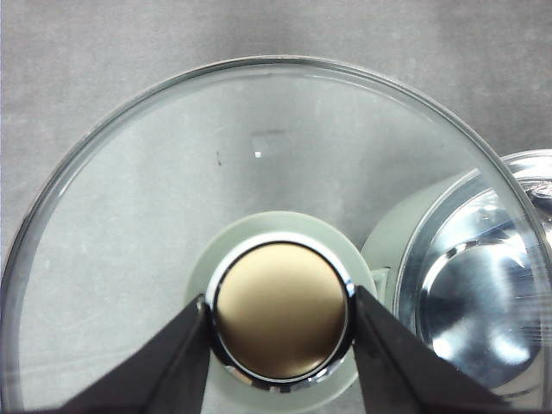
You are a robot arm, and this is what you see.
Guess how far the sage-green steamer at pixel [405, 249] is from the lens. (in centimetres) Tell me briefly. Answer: In this image, the depth of the sage-green steamer at pixel [405, 249] is roughly 26.6 cm.
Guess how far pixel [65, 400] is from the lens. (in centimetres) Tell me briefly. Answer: In this image, the depth of pixel [65, 400] is roughly 35.5 cm.
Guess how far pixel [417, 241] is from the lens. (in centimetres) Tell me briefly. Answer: In this image, the depth of pixel [417, 241] is roughly 25.8 cm.
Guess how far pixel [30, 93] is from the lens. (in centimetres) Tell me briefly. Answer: In this image, the depth of pixel [30, 93] is roughly 41.1 cm.
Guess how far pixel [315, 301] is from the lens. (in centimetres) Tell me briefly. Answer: In this image, the depth of pixel [315, 301] is roughly 11.2 cm.
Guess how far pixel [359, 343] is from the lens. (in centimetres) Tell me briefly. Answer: In this image, the depth of pixel [359, 343] is roughly 10.6 cm.
